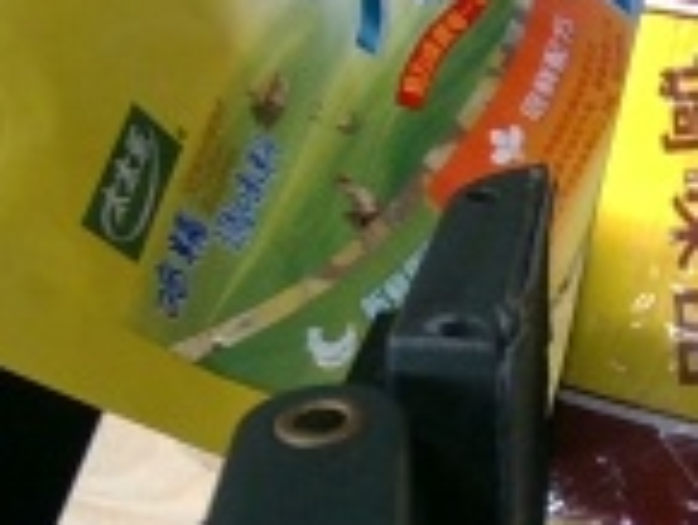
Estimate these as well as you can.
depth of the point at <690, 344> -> 9 centimetres.
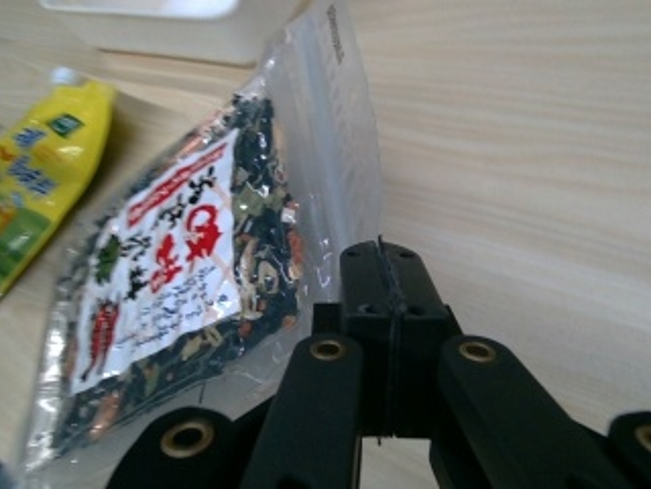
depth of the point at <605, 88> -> 23 centimetres.
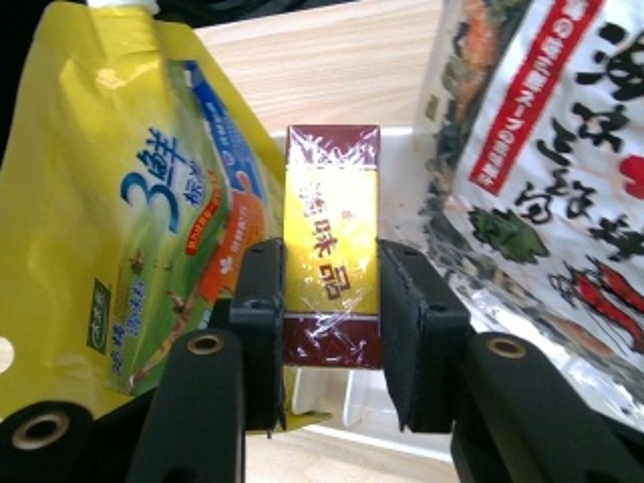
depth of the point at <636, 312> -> 16 centimetres.
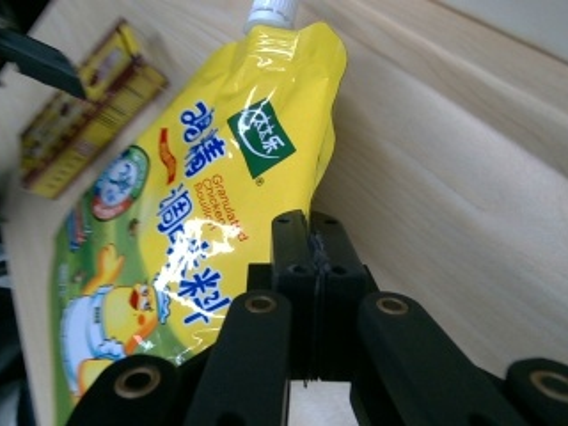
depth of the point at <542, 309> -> 11 centimetres.
